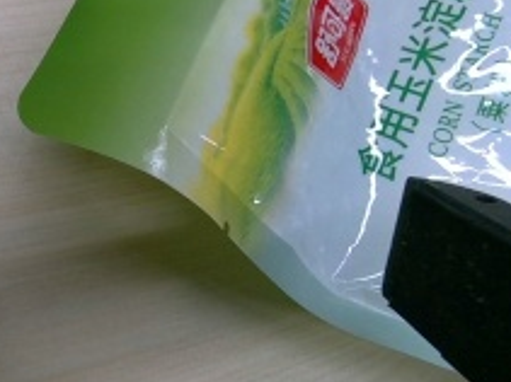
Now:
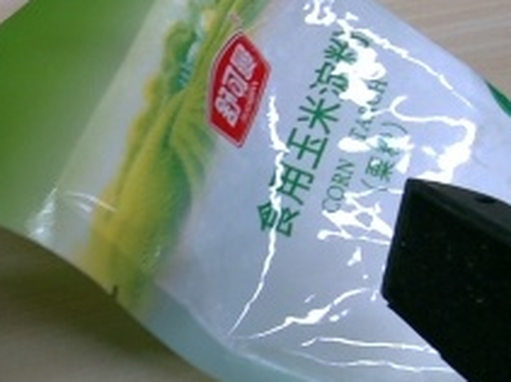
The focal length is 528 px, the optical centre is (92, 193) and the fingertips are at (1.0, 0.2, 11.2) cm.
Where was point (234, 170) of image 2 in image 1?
[335, 112]
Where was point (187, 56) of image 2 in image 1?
out of view
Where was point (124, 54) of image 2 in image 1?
out of view
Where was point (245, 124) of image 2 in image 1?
[345, 66]
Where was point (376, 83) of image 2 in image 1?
[489, 18]
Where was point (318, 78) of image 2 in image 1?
[422, 16]
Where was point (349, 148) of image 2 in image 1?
[457, 89]
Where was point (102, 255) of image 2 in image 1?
[213, 190]
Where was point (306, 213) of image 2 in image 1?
[410, 157]
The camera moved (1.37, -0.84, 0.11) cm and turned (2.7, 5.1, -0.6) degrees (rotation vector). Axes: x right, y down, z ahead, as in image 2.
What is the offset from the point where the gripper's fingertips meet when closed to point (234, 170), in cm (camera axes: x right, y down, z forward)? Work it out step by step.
In image 1: (335, 112)
Lens distortion: small
With the camera's turn undone = (335, 112) rotated by (-2.7, -5.1, 0.6) degrees = (280, 142)
Parallax in x = 280 - 234 = 46 px
Pixels from centre = 280 - 92 = 188 px
Depth = (focal length * move right - pixels from centre * move ahead) / parallax = (528 * 1.37 - 188 * 0.11) / 46 = (723.36 - 20.68) / 46 = 702.68 / 46 = 15.3 cm
Right of the camera = (x - centre x) * depth / focal length = (234 - 92) * 15.3 / 528 = 4.1 cm
Down from the camera = (y - centre y) * depth / focal length = (170 - 193) * 15.3 / 528 = -0.7 cm
Offset = (right, down, depth) - fingertips = (4.1, -0.7, 15.3) - (1.0, 0.2, 11.2) = (3.1, -0.9, 4.1) cm
Between the fingers? no
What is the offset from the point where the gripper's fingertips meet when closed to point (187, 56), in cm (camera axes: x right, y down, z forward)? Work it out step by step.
In image 1: out of view, so can't triangulate
Estimated depth ~ 14.6 cm
Right of the camera = (x - centre x) * depth / focal length = (187 - 92) * 14.6 / 528 = 2.6 cm
Down from the camera = (y - centre y) * depth / focal length = (56 - 193) * 14.6 / 528 = -3.8 cm
Offset = (right, down, depth) - fingertips = (2.6, -3.8, 14.6) - (1.0, 0.2, 11.2) = (1.6, -4.0, 3.4) cm
Between the fingers? no
